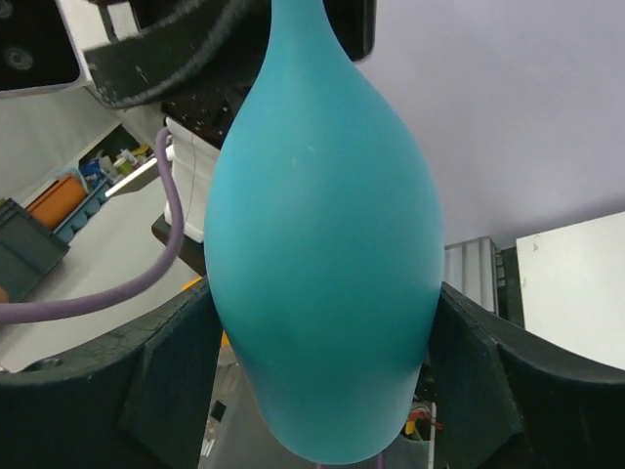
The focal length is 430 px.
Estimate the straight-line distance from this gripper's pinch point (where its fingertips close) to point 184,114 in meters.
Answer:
0.200

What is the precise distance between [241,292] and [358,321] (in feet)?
0.095

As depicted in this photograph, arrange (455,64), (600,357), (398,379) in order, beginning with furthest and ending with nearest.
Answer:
(455,64) > (600,357) > (398,379)

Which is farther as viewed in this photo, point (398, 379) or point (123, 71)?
point (123, 71)

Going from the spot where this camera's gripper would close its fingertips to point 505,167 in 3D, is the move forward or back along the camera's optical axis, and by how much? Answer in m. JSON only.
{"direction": "forward", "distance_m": 0.461}

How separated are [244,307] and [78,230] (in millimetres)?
1819

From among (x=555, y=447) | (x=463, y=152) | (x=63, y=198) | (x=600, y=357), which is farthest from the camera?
(x=63, y=198)

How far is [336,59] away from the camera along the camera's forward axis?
0.092 m

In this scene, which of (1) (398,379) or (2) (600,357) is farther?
(2) (600,357)

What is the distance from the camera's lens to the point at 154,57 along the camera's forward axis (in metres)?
0.138

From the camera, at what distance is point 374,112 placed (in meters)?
0.096

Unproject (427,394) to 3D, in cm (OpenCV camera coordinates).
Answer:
(13.5, 18.8, 49.0)

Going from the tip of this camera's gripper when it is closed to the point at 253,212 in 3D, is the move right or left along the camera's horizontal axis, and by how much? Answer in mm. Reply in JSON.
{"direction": "left", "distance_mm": 18}

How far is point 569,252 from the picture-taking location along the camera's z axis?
597mm

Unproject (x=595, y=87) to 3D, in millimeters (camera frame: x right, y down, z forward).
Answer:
(352, -183, 504)

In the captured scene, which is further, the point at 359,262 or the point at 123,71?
the point at 123,71

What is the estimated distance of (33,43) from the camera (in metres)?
0.166

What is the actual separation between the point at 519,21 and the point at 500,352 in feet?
1.716

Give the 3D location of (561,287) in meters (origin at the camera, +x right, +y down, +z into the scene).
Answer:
(0.345, 0.074, 0.568)

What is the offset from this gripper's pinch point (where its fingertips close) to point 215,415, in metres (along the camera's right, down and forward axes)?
(-0.184, 0.317, 0.642)

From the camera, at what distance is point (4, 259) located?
1.464m

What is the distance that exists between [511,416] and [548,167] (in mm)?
611

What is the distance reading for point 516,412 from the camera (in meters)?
0.076

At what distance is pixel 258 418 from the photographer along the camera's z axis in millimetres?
728

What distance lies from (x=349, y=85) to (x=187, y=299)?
0.072 m

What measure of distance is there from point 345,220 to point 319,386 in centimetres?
4.5

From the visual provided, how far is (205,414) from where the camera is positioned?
0.412 feet
